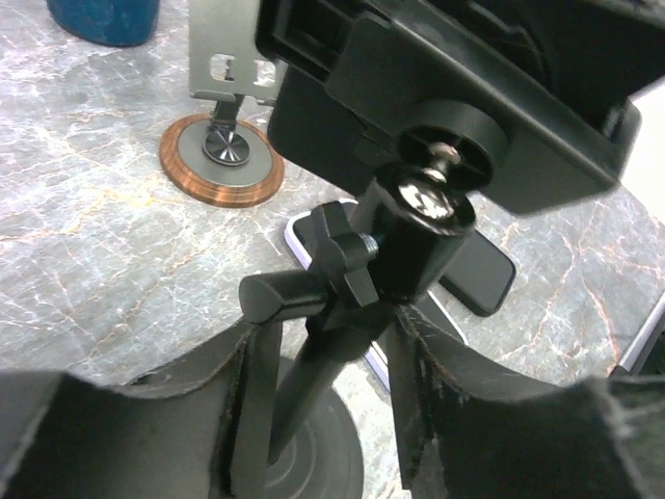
Does the camera see the flat dark slab at (480, 278) from a shorter distance than the spot at (423, 214)?
No
What's the as-the-crow-flies distance from the flat dark slab at (480, 278) to the spot at (584, 37)?
The distance is about 27.8 centimeters.
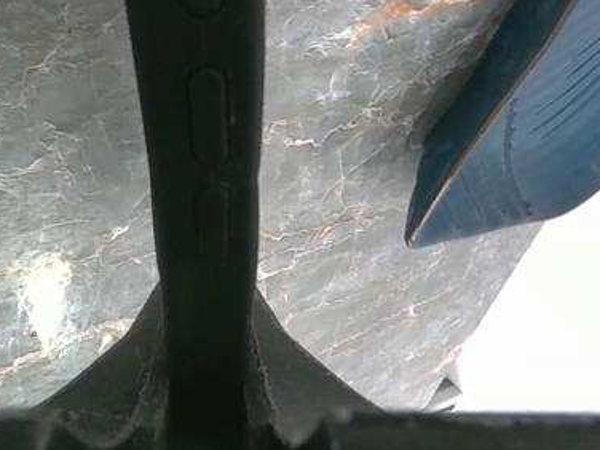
Does the camera see the spot at (417, 321) from a shorter distance than the phone at (197, 59)?
No
What's the as-the-crow-flies distance from the phone at (197, 59) to the spot at (316, 323)?
The distance is about 24.4 centimeters.
